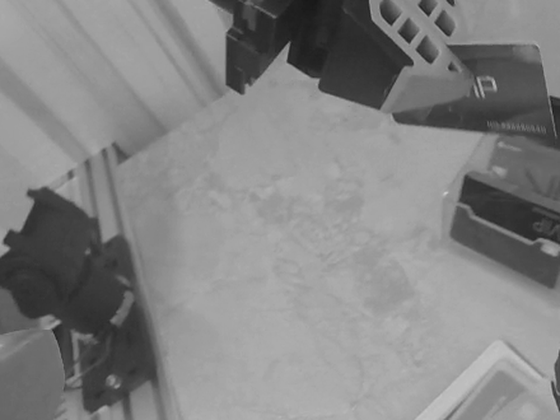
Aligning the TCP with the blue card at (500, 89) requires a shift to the right.
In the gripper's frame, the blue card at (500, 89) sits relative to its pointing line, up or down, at 0.7cm up.
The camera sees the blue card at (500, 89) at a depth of 21.7cm.
